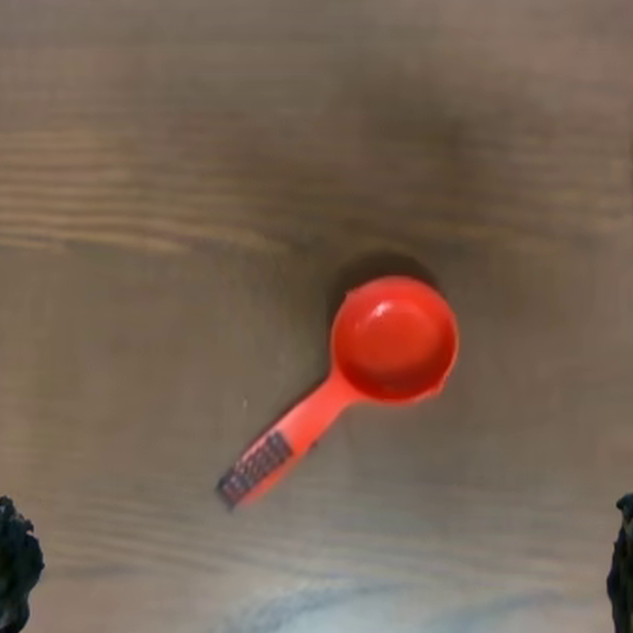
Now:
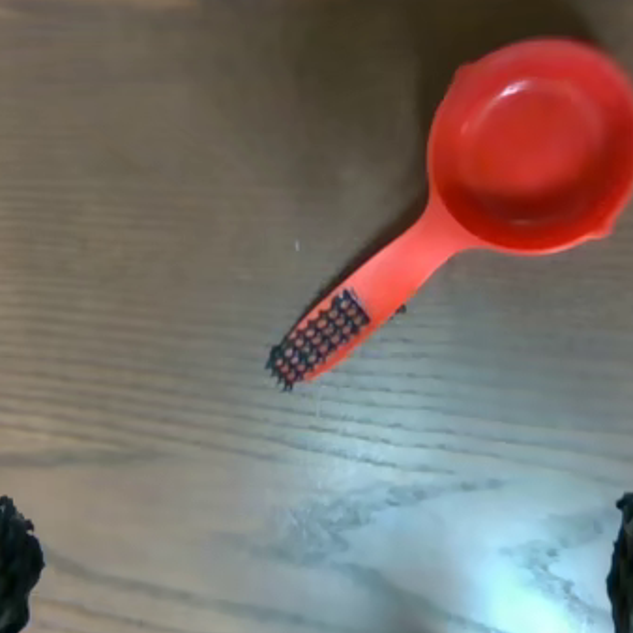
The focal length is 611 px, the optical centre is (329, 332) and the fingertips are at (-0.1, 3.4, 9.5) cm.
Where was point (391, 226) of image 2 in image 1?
[307, 390]
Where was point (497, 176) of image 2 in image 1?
[374, 358]
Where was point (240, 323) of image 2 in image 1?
[198, 458]
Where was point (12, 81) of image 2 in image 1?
[56, 291]
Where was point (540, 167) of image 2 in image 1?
[400, 353]
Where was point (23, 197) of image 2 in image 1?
[46, 367]
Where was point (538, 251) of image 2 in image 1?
[400, 402]
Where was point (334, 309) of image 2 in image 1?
[267, 446]
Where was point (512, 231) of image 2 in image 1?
[383, 391]
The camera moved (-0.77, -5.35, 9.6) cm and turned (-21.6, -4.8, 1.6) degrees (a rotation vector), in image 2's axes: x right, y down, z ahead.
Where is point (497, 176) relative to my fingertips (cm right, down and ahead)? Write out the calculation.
Match in image 1: (374, 358)
Lens distortion: small
Corrected for the turn = (374, 358) rotated by (21.6, 4.8, -1.6) degrees = (428, 116)
Disparity in x = 428 - 497 = -69 px
Pixels from centre = 428 - 329 = 99 px
Depth = (focal length × move right - pixels from centre × move ahead) / disparity = (611 × (-0.77) - 99 × 9.6) / (-69) = (-470.47 - 950.4) / (-69) = -1420.87 / (-69) = 20.6 cm
Right of the camera = (x - centre x) × depth / focal length = (497 - 329) × 20.6 / 611 = 5.7 cm
Down from the camera = (y - centre y) × depth / focal length = (176 - 332) × 20.6 / 611 = -5.3 cm
From the fingertips = (right, down, depth) - fingertips = (5.7, -5.3, 20.6) - (-0.1, 3.4, 9.5) = (5.8, -8.7, 11.1) cm
Between the fingers? no
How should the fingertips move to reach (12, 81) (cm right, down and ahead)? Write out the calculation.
Match in image 1: (56, 291)
Lens distortion: small
Corrected for the turn = (56, 291) rotated by (21.6, 4.8, -1.6) degrees = (88, 55)
Disparity in x = 88 - 12 = 76 px
Pixels from centre = 88 - 329 = -241 px
Depth = (focal length × move right - pixels from centre × move ahead) / disparity = (611 × (-0.77) - (-241) × 9.6) / 76 = (-470.47 - (-2313.6)) / 76 = 1843.13 / 76 = 24.3 cm
Right of the camera ≈ -12.8 cm
Down from the camera ≈ -10.1 cm
From the fingertips = (right, down, depth) - fingertips = (-12.8, -10.1, 24.3) - (-0.1, 3.4, 9.5) = (-12.7, -13.5, 14.8) cm
Between the fingers? no
